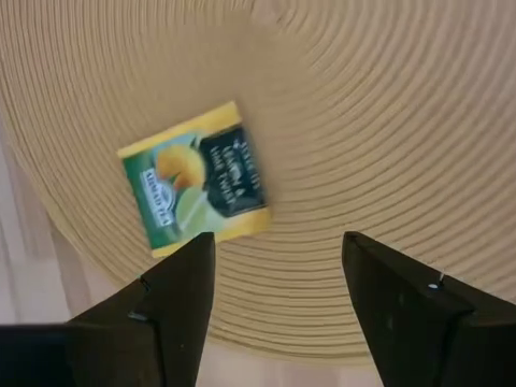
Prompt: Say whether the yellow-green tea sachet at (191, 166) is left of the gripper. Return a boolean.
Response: True

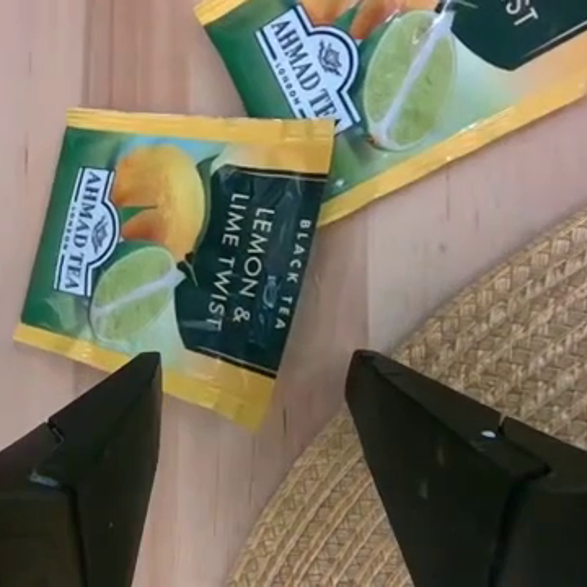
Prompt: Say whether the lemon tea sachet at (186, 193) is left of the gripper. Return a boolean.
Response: True

